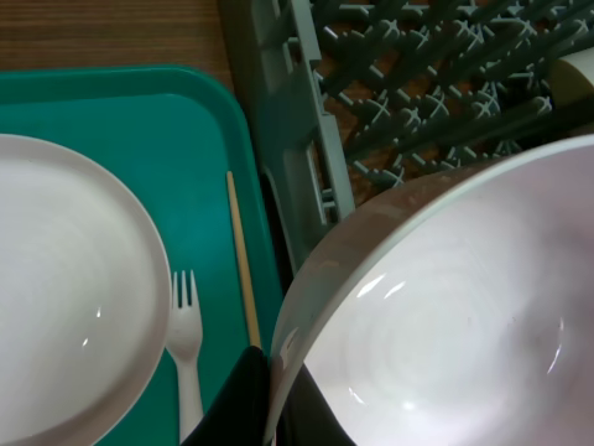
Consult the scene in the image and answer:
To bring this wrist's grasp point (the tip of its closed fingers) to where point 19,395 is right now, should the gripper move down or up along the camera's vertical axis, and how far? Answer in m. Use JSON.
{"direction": "down", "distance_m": 0.063}

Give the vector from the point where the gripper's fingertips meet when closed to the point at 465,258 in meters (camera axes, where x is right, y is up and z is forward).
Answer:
(0.052, 0.025, 0.016)

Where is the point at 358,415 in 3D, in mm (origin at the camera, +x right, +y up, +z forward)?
(18, -57, 120)

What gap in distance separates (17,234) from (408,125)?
232 mm

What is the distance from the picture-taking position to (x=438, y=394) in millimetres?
123

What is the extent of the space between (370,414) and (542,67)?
367mm

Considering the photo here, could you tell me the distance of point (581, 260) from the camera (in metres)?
0.11

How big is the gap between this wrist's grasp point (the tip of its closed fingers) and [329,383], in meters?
0.03

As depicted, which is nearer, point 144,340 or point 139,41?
point 144,340

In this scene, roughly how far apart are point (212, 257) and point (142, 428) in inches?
4.38

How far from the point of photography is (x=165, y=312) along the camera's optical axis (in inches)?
9.26

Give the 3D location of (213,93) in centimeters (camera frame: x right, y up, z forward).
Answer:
(-5.7, 8.8, 27.0)

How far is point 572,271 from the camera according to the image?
0.373 feet

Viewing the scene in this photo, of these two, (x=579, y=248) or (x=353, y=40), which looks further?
(x=353, y=40)

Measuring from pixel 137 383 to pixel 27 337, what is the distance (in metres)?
0.07

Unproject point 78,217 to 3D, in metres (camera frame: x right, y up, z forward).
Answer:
(-0.132, 0.003, 0.234)

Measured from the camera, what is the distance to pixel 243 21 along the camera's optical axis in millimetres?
261

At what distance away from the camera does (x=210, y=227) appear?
26.7 cm

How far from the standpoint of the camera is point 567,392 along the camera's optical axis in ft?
0.40

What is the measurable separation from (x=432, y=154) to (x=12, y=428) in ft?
1.11

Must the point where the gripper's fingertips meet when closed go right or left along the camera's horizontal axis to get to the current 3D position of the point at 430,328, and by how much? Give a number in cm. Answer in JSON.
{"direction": "right", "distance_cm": 4.5}

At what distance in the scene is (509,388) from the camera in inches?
4.89

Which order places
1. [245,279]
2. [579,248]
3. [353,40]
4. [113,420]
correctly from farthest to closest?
[353,40] → [245,279] → [113,420] → [579,248]

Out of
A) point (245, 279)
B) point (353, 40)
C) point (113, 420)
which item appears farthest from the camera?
point (353, 40)

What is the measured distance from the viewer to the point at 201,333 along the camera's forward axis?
0.25m

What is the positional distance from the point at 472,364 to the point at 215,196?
0.634 feet

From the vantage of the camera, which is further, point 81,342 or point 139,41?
point 139,41
